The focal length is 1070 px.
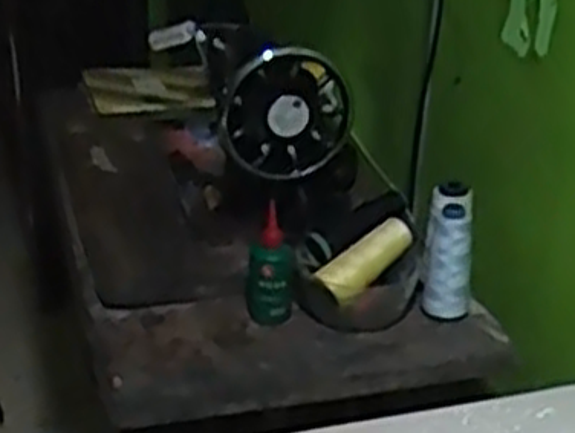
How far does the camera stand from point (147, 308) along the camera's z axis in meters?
1.025

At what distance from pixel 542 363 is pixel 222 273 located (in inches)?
12.69

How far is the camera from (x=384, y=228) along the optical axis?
1011 mm

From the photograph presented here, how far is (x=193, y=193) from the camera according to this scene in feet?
3.818

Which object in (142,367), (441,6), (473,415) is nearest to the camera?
(473,415)

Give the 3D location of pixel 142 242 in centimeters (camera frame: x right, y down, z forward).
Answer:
(-15.1, 2.7, 111.6)

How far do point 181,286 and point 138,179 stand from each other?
0.264 metres

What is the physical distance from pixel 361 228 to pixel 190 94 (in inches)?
19.98

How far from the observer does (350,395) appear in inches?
37.03

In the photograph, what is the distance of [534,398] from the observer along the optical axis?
2.936 feet

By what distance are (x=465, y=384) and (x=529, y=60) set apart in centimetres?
30.5

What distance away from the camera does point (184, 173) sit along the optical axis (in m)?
1.278

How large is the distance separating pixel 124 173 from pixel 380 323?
1.402ft

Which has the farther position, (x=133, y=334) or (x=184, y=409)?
(x=133, y=334)

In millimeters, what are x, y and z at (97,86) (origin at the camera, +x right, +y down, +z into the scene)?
(-262, -179, 1486)

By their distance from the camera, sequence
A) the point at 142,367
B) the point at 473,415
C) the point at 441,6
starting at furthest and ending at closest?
the point at 441,6 → the point at 142,367 → the point at 473,415

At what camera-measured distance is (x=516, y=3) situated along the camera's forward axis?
991 millimetres

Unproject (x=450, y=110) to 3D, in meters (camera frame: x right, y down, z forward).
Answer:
(0.174, -0.112, 1.141)

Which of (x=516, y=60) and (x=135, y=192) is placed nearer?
(x=516, y=60)

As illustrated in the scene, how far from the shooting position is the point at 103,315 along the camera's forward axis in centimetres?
103.2

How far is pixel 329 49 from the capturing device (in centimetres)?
149.4

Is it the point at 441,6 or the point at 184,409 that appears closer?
the point at 184,409

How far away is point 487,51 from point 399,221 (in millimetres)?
207
